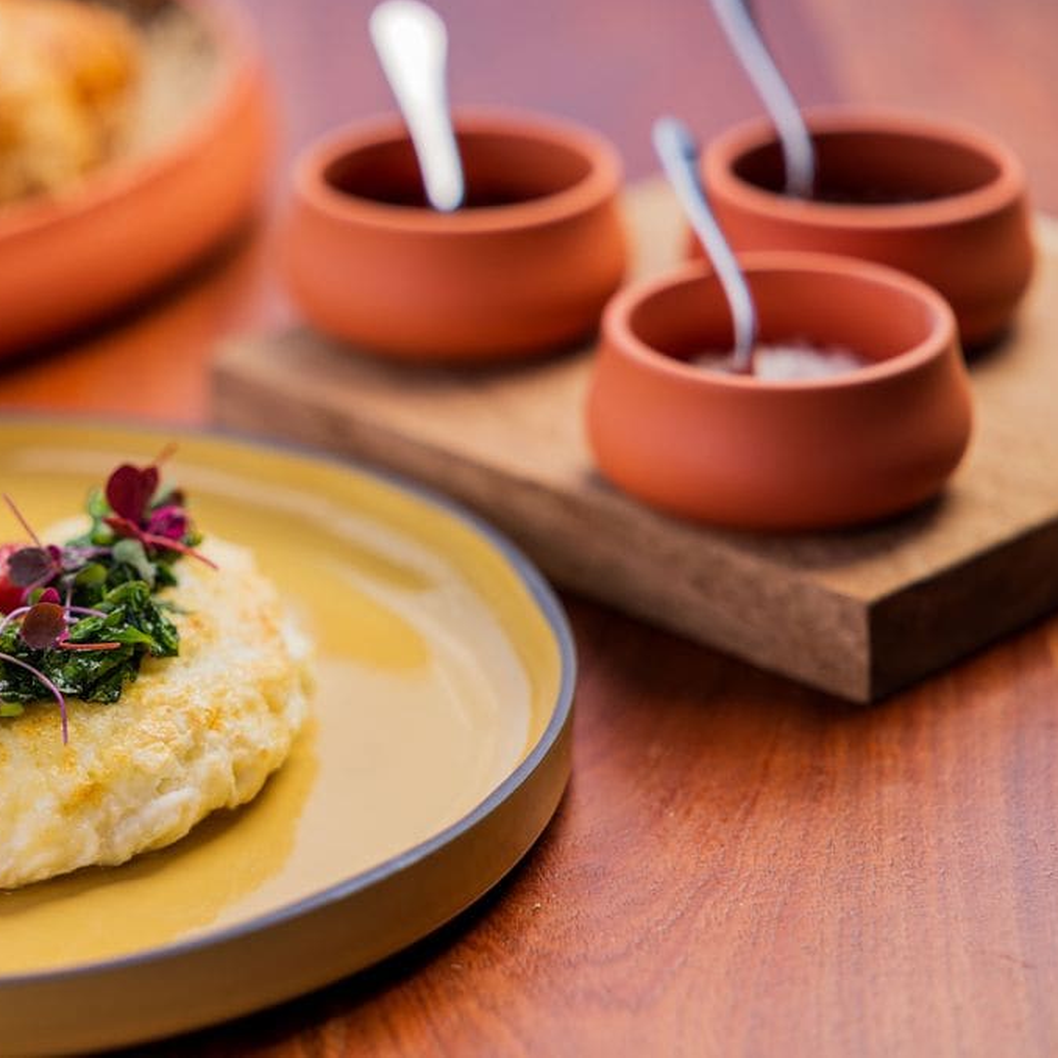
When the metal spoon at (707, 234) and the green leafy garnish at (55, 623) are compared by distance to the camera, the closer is the green leafy garnish.
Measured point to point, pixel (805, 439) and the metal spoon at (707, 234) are 64 millimetres apart.
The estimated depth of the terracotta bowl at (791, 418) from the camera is 584 millimetres.
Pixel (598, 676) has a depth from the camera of 597 millimetres.
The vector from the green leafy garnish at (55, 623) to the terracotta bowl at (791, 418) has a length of 152 millimetres.
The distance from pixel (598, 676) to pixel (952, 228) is 138 millimetres.
